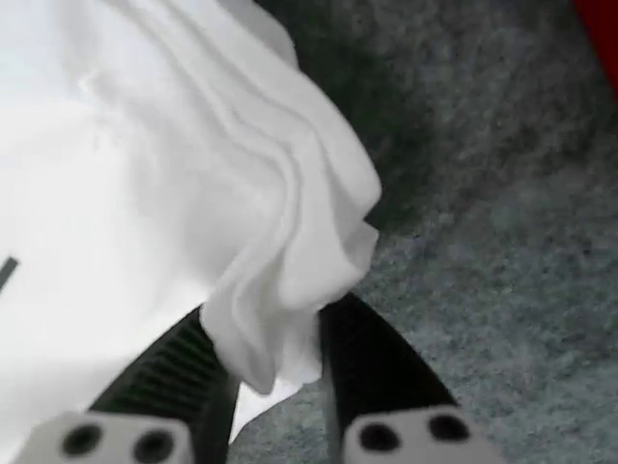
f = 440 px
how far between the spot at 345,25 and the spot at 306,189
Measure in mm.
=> 36
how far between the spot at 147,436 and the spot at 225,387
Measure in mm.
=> 23
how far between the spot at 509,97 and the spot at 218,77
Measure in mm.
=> 66
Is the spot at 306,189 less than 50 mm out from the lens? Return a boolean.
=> false
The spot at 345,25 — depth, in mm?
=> 92
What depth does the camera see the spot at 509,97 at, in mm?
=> 101
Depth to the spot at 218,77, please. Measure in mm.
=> 91
